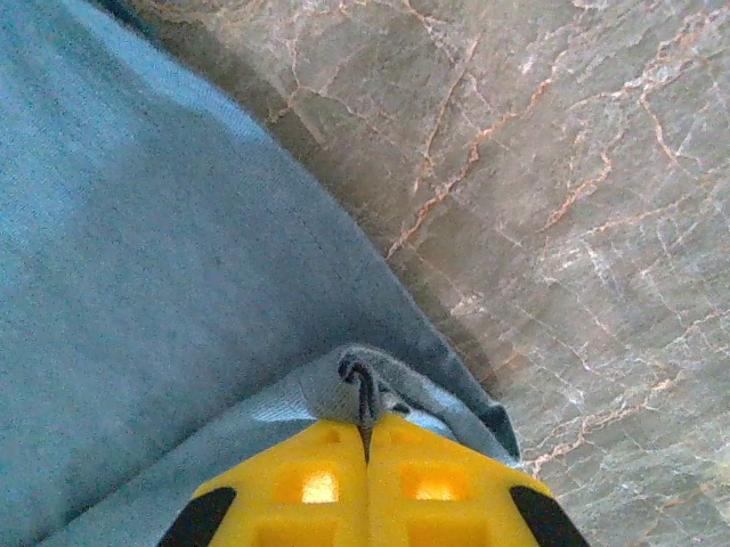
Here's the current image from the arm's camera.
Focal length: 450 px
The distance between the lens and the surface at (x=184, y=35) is 96 millimetres.
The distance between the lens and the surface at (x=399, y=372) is 117 millimetres.
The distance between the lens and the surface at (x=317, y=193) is 108 millimetres.
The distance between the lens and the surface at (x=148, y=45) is 97 millimetres.
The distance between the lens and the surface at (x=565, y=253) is 113 millimetres.
